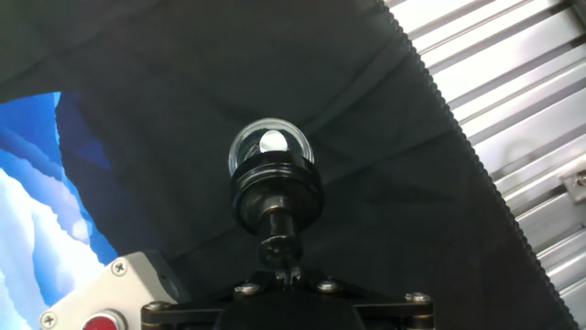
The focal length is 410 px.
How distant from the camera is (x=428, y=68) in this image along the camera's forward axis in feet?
1.341

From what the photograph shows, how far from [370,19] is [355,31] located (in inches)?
0.76

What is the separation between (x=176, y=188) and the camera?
38.7 centimetres

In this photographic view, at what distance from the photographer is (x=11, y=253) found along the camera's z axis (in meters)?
0.375

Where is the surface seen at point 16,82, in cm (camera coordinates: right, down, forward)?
(-26.6, -7.4, 39.4)

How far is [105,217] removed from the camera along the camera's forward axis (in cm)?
38.1

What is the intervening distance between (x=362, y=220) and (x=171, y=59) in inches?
9.40

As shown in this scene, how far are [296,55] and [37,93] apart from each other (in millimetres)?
249

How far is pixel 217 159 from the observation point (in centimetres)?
39.1

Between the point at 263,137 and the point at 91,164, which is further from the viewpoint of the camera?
the point at 91,164

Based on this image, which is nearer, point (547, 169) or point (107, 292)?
point (107, 292)

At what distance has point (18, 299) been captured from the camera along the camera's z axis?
0.370 metres

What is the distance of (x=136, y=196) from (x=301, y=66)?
19.9 cm

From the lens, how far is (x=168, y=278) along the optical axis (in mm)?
353

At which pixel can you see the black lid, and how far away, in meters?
(276, 194), 0.228 meters

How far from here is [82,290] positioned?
0.968 ft

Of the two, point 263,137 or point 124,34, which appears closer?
point 263,137

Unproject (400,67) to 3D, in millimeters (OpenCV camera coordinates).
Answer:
(103, -92, 406)
